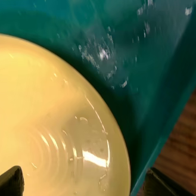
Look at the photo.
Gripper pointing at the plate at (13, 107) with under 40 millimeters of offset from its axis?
No.
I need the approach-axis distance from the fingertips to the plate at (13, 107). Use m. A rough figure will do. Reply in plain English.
The forward distance from the fingertips along the approach axis to the plate at (13, 107) is 0.07 meters.
